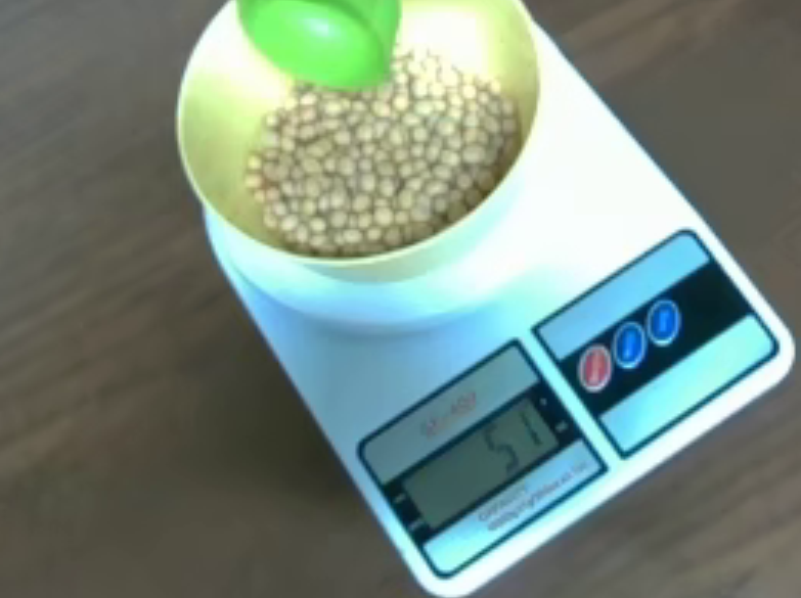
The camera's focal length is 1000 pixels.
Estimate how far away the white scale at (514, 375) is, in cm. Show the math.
Physical size ≈ 15.2 cm
Edge pixels: (317, 423), (674, 184)
Size in the image = √((674 - 317)² + (423 - 184)²) = 430 px
Distance = focal length × physical size / size in the image = 1000 × 15.2 / 430 = 35.3 cm
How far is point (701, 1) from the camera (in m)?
0.407
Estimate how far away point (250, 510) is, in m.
0.359
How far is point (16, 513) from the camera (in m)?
0.369
